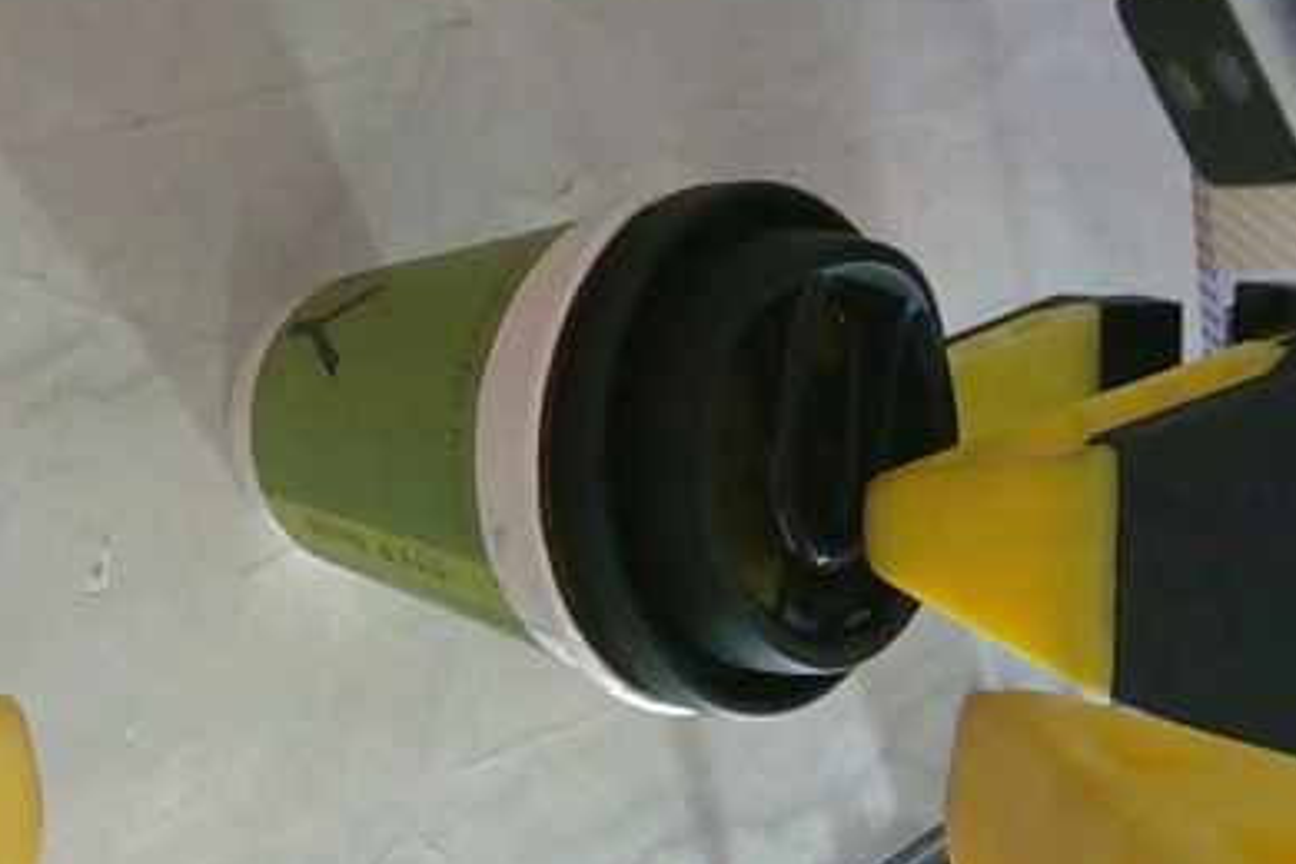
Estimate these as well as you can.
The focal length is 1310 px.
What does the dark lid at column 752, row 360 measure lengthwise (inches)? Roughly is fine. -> 3 inches.
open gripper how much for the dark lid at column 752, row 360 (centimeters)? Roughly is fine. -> 5 centimeters.
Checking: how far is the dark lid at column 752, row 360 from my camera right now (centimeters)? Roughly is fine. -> 19 centimeters.
